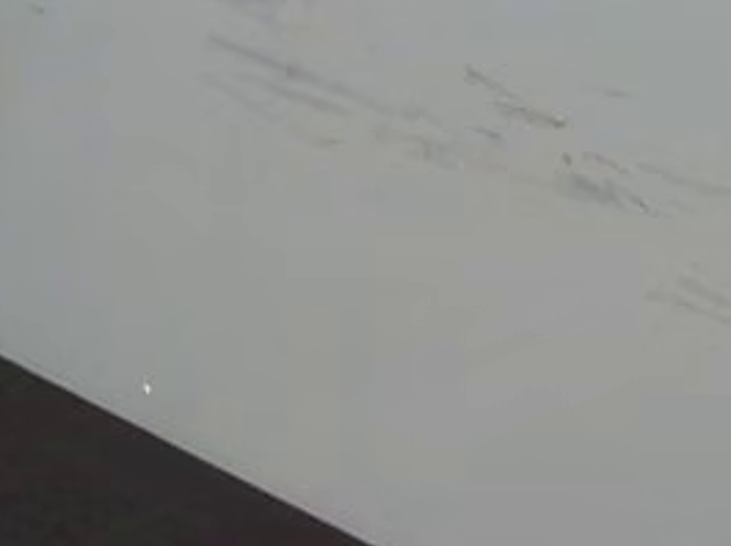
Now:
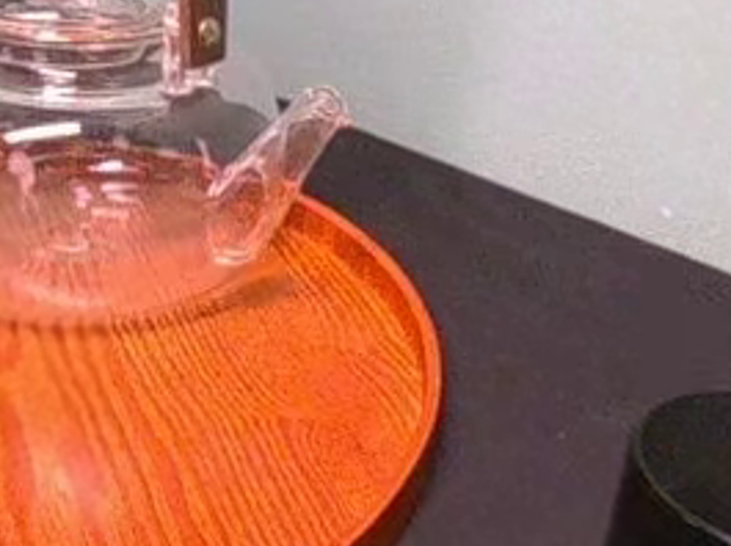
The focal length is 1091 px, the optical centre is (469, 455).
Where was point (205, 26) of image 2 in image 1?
out of view
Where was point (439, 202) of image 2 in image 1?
out of view
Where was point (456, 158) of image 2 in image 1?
out of view
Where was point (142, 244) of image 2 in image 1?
out of view
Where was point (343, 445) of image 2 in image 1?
out of view
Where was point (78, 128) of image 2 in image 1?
out of view
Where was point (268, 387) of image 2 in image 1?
out of view
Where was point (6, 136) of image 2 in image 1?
out of view
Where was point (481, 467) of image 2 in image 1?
out of view
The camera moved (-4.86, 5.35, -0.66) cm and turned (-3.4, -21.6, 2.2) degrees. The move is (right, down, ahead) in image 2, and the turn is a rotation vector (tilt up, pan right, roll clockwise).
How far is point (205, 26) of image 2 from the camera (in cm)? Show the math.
Same point in image 1: out of view, so can't triangulate
Depth by eye: about 32.5 cm
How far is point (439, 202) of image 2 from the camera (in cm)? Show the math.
Same point in image 1: out of view, so can't triangulate
Depth by eye: about 50.0 cm
